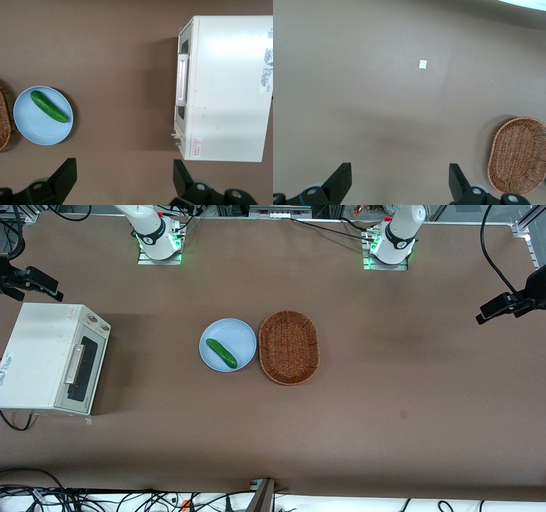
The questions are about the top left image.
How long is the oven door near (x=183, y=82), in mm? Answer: 289 mm
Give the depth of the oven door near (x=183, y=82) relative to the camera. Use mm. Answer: 416 mm
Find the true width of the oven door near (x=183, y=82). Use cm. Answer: 2.8 cm
